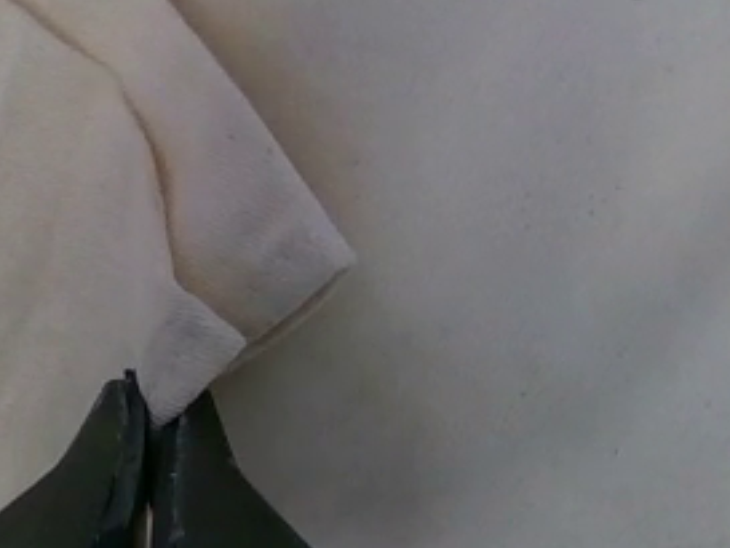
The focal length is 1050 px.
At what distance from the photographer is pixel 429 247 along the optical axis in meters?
0.18

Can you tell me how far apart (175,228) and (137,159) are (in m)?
0.01

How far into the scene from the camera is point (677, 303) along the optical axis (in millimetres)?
189

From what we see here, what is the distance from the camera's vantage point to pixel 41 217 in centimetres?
15.7

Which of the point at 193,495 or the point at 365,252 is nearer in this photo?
the point at 193,495

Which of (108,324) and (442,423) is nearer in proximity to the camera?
(108,324)

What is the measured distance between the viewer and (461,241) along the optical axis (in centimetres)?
17.8

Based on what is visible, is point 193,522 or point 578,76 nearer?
point 193,522

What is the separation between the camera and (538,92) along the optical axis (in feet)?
0.58

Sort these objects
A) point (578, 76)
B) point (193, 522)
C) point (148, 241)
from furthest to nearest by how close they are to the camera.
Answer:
point (578, 76) > point (148, 241) > point (193, 522)

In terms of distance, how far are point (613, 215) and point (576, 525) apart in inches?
2.13

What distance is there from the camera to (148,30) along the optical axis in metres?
0.16

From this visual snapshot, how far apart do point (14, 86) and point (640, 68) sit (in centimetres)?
10.3

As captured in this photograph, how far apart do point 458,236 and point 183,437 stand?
0.244ft

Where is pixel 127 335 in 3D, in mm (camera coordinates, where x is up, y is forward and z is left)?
(-10, 161, 37)

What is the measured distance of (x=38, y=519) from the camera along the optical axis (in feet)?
0.30

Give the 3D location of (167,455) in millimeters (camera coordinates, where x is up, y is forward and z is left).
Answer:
(-20, 113, 22)

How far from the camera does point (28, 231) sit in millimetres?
157

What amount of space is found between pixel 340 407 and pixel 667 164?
0.07 m

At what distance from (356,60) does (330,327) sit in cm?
4.4

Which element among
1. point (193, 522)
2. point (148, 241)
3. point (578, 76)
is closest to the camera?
point (193, 522)

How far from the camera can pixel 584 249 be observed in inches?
7.23

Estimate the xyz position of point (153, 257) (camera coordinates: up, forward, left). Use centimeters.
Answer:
(0.2, 16.0, 3.3)
